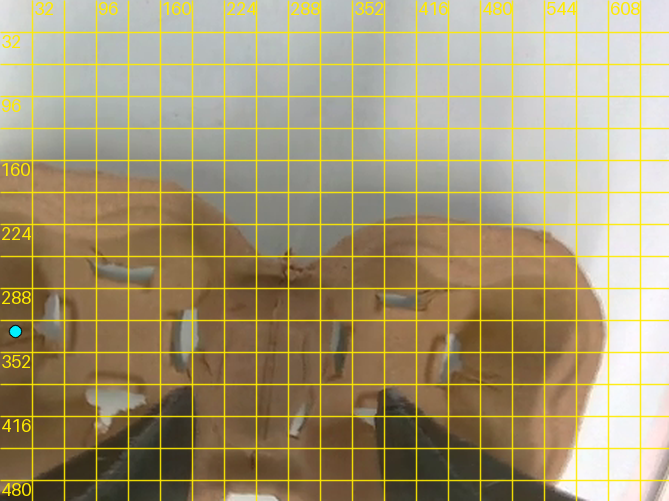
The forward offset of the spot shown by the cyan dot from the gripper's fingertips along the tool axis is 0.04 m.
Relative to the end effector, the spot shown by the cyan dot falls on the left.
